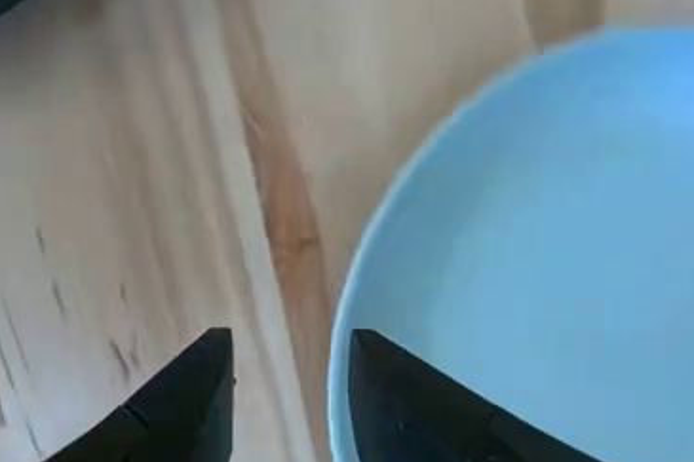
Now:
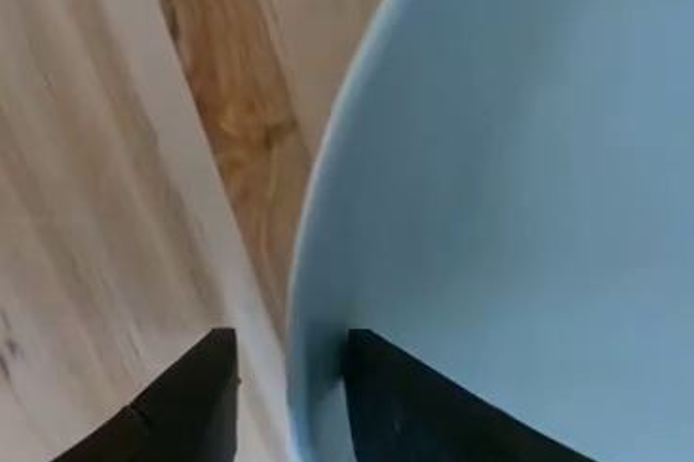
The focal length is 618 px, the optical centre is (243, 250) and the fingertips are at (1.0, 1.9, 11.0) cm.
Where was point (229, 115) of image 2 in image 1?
[281, 230]
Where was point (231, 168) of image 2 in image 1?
[279, 260]
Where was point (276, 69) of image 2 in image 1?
[309, 208]
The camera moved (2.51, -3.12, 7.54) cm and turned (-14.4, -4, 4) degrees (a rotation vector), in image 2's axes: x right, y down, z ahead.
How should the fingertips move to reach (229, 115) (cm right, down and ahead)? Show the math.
Match in image 1: (281, 230)
Lens distortion: small
Without the rotation = (281, 230) rotated by (14.4, 4, -4) degrees = (320, 65)
Parallax in x = 320 - 229 = 91 px
Pixels from centre = 320 - 243 = 77 px
Depth = (focal length * move right - pixels from centre * move ahead) / parallax = (618 * 2.51 - 77 * 7.54) / 91 = (1551.18 - 580.58) / 91 = 970.6 / 91 = 10.7 cm
Right of the camera = (x - centre x) * depth / focal length = (229 - 243) * 10.7 / 618 = -0.2 cm
Down from the camera = (y - centre y) * depth / focal length = (115 - 250) * 10.7 / 618 = -2.3 cm
Offset = (right, down, depth) - fingertips = (-0.2, -2.3, 10.7) - (1.0, 1.9, 11.0) = (-1.2, -4.2, -0.3) cm
If I closed now, would that point be between the fingertips? no
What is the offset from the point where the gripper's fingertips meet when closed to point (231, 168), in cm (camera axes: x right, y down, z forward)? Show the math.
Match in image 1: (279, 260)
Lens distortion: small
Without the rotation = (279, 260) rotated by (14.4, 4, -4) degrees = (319, 97)
Parallax in x = 319 - 231 = 88 px
Pixels from centre = 319 - 243 = 76 px
Depth = (focal length * move right - pixels from centre * move ahead) / parallax = (618 * 2.51 - 76 * 7.54) / 88 = (1551.18 - 573.04) / 88 = 978.14 / 88 = 11.1 cm
Right of the camera = (x - centre x) * depth / focal length = (231 - 243) * 11.1 / 618 = -0.2 cm
Down from the camera = (y - centre y) * depth / focal length = (168 - 250) * 11.1 / 618 = -1.5 cm
Offset = (right, down, depth) - fingertips = (-0.2, -1.5, 11.1) - (1.0, 1.9, 11.0) = (-1.2, -3.4, 0.1) cm
If I closed now, would that point be between the fingertips? no
